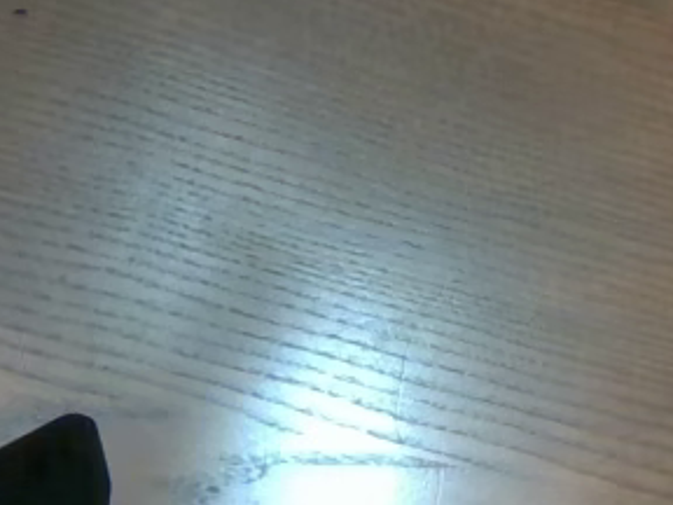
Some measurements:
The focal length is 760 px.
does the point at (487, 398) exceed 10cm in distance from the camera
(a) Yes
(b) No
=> (a)
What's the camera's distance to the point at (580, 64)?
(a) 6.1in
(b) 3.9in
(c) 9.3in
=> (c)
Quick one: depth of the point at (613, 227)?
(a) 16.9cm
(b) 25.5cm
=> (b)
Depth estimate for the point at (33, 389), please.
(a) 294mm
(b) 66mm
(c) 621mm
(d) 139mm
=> (a)
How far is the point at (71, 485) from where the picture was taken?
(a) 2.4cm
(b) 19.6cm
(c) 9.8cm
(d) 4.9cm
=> (c)
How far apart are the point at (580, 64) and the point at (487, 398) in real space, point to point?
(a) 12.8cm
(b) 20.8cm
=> (a)
